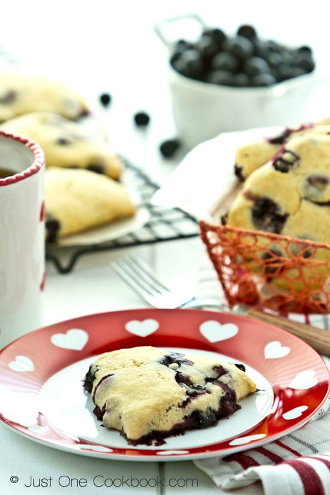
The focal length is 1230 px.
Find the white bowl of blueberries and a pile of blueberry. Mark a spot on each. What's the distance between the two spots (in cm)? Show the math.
White bowl of blueberries: pixel (237, 83), depth: about 102.3 cm
Pile of blueberry: pixel (239, 59), depth: about 103.2 cm
Offset across the image: about 2.1 cm
Depth offset = 103.2 - 102.3 = 0.9 cm
Straight-line distance = sqrt(offset across the image^2 + depth offset^2) = sqrt(2.1^2 + 0.9^2) = 2.3 cm
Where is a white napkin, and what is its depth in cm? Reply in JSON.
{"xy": [207, 174], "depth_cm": 82.7}
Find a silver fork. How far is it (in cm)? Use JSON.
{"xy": [149, 284], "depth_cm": 84.2}
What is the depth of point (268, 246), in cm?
76.9
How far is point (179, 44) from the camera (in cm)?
105.8
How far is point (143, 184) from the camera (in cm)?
97.7
